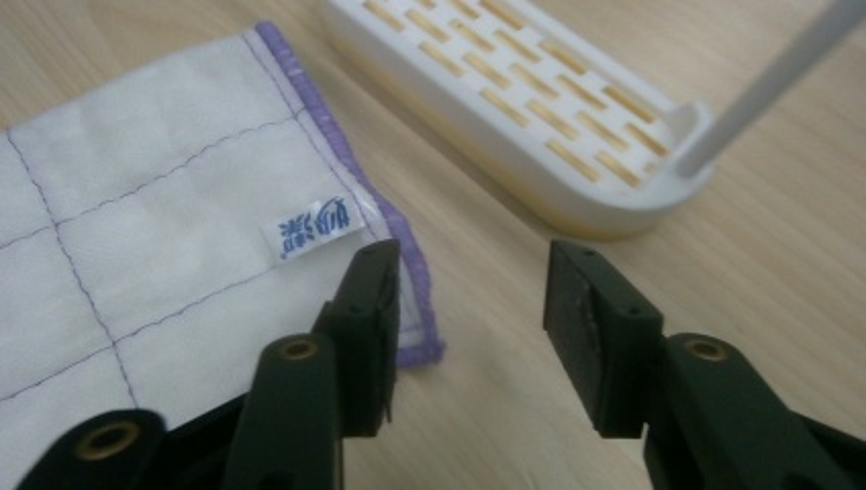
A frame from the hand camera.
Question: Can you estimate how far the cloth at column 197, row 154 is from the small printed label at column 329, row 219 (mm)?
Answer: 52 millimeters.

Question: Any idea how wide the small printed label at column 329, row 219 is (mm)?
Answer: 11 millimeters.

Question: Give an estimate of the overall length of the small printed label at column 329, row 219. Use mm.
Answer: 28 millimeters.

